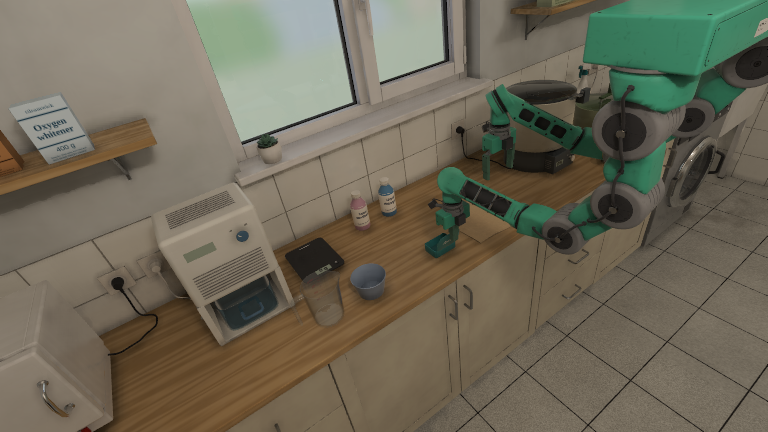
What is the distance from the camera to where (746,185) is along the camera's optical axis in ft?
9.24

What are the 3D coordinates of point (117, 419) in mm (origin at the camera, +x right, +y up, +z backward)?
(-736, -562, -1042)

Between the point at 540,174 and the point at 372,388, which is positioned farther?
the point at 540,174

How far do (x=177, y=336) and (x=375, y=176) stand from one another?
3.234ft

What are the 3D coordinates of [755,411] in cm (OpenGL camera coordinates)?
(157.2, -82.7, -159.6)

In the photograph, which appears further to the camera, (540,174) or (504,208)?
(540,174)

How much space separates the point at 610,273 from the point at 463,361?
1276 millimetres

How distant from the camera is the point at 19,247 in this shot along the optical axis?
43.05 inches

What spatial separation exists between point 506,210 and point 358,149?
30.52 inches

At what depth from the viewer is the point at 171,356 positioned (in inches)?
47.00

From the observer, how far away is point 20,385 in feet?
2.76

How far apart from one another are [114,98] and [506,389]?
1948 mm

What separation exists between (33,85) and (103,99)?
14.5cm

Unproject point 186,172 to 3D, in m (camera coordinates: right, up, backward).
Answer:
(-0.662, 0.146, -1.264)

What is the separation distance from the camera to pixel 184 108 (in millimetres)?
1183

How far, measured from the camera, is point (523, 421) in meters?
1.70

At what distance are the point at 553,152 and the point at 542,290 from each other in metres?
0.65

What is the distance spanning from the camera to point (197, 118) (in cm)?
121.5

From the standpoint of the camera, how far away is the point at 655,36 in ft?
1.87

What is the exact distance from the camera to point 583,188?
1.61 metres

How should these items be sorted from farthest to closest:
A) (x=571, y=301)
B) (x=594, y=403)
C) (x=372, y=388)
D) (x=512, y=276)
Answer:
(x=571, y=301) > (x=594, y=403) > (x=512, y=276) > (x=372, y=388)

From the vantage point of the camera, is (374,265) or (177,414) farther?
(374,265)

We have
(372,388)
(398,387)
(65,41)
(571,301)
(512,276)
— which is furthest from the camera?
(571,301)
